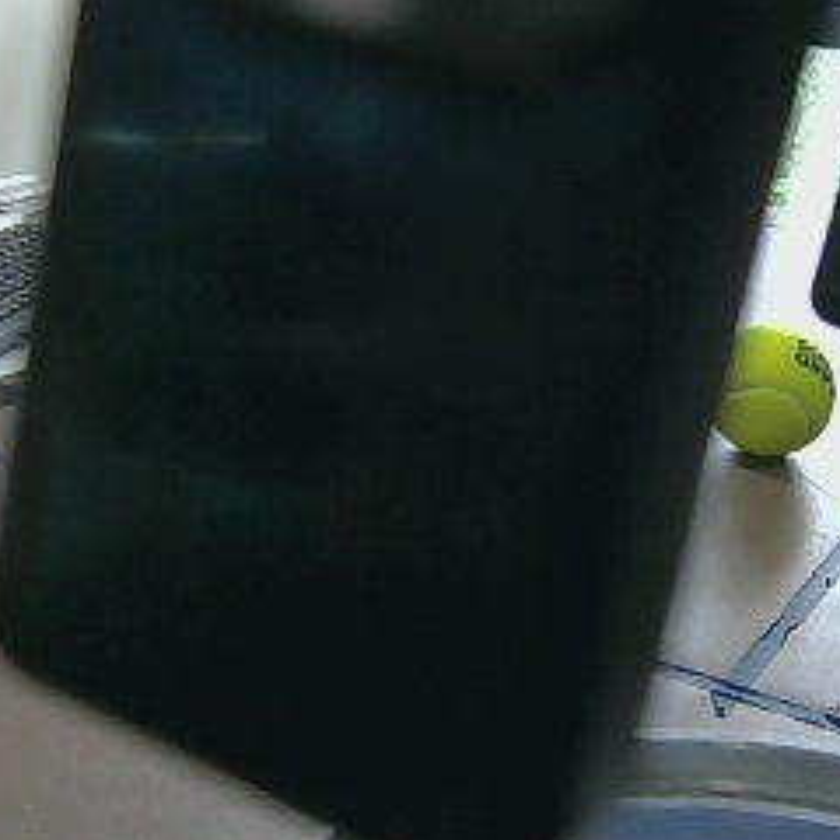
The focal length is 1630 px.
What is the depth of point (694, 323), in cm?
7.8
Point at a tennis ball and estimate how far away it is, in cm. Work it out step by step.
Location: (778, 390)
Edges: (763, 458), (794, 332)
Span in pixels = sqrt((794 - 763)**2 + (458 - 332)**2) = 130 px
Physical span ~ 6.5 cm
Depth = focal length * physical span / span in pixels = 1630 * 6.5 / 130 = 81.5 cm
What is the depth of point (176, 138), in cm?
8.3
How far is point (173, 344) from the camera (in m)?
0.09
